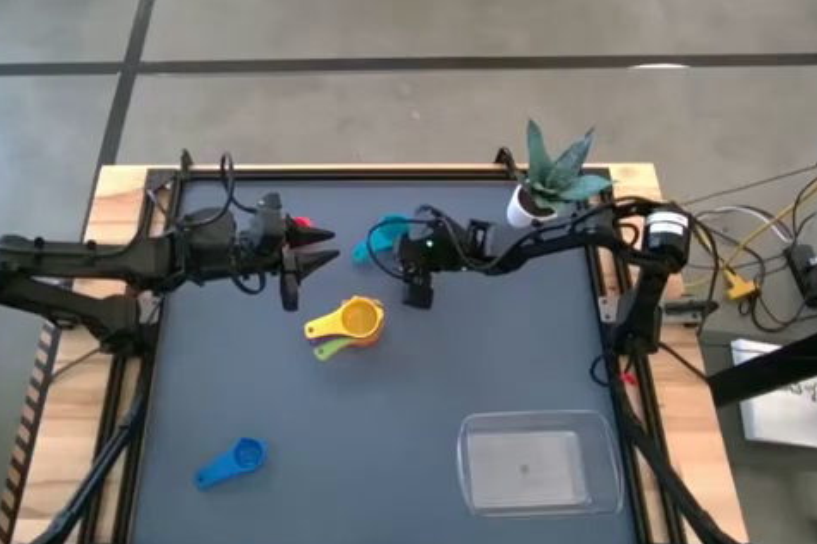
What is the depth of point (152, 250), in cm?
76.0
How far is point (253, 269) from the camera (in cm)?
79.6
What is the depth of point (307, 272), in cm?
83.0
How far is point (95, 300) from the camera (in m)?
0.883
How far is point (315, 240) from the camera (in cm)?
85.3
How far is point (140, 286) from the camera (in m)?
0.766
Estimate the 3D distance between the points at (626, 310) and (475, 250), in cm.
28.3
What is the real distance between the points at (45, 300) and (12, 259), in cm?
13.8
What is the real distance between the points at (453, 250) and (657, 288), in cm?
30.2
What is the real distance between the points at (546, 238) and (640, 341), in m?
0.291
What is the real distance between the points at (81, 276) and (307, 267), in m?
0.307
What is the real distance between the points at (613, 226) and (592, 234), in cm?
2.8
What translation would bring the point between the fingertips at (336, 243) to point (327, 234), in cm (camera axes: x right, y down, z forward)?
-1.3, -1.3, -0.1
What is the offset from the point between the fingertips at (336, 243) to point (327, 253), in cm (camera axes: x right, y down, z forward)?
-1.2, 1.6, -2.3
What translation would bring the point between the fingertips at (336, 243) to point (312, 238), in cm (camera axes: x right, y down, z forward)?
-3.7, -0.8, 0.0
